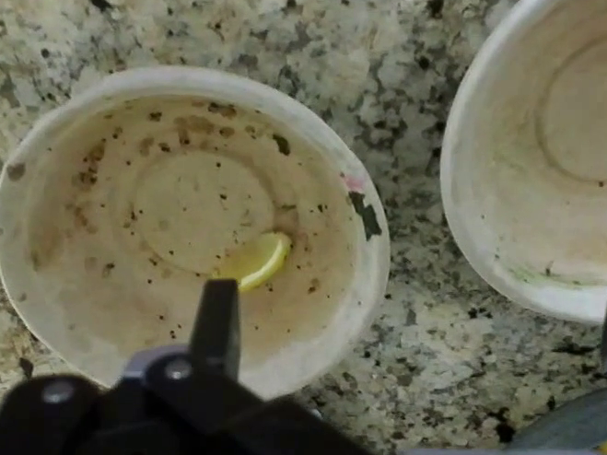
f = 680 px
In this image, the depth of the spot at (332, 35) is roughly 35.2 cm.
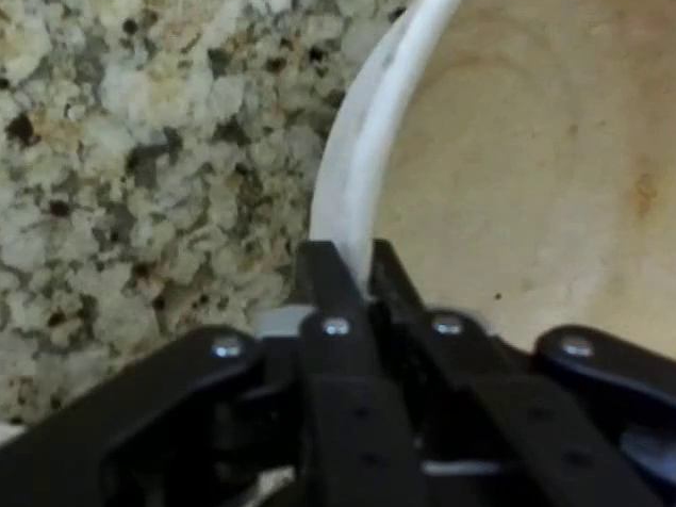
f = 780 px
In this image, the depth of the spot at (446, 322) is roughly 13.6 cm.
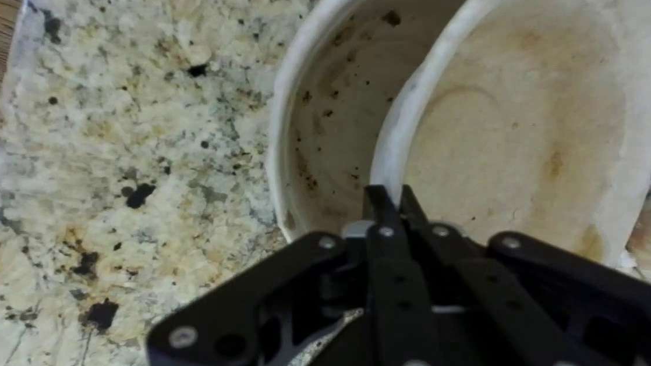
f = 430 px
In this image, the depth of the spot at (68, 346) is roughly 24.9 cm.
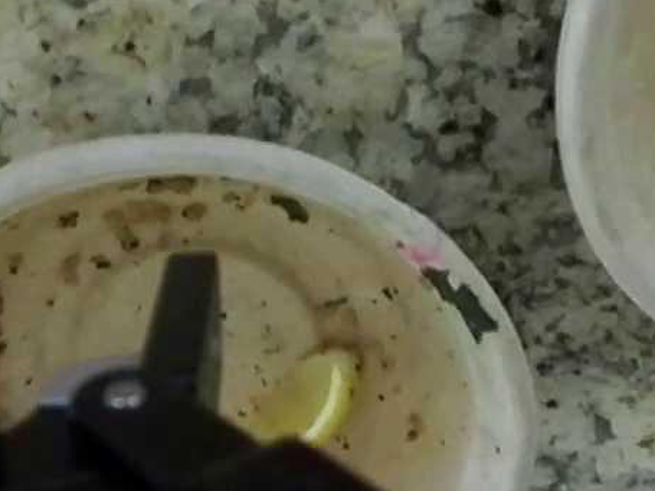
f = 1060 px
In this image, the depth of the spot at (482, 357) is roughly 30.4 cm.
